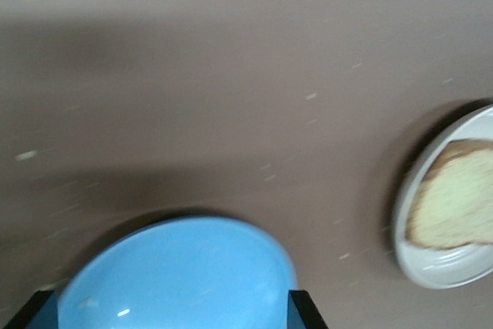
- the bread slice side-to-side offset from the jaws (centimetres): right: 26.3
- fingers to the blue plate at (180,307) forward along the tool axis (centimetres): 16.0
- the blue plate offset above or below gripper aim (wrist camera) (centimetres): down: 8.5
